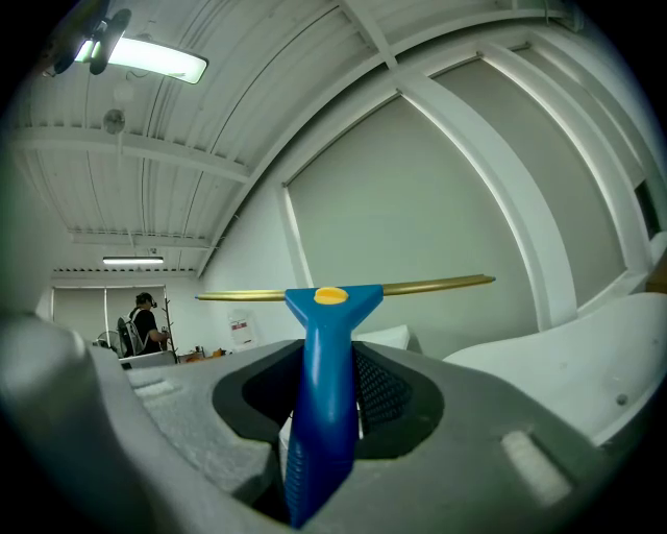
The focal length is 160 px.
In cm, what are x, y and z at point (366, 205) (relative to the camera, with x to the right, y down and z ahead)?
(26.1, -47.2, 116.8)

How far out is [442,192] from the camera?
849 millimetres

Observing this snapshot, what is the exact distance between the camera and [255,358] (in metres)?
0.070

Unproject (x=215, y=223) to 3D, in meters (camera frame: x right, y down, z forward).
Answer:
(-2.099, -0.765, 2.381)

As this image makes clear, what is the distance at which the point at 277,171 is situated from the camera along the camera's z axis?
1.588 m

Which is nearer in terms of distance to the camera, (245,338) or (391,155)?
(391,155)

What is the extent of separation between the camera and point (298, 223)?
160.5 cm

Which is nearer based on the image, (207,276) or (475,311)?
(475,311)

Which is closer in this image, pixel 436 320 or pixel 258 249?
pixel 436 320

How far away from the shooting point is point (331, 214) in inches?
53.48

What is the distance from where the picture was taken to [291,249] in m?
1.468

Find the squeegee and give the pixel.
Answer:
(324, 418)

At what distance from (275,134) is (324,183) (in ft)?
2.588

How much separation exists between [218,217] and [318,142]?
205.2 cm

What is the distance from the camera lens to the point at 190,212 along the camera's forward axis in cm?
190.8

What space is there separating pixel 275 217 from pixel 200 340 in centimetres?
415.1

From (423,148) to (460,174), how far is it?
1.086 feet

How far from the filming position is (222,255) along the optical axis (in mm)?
2630
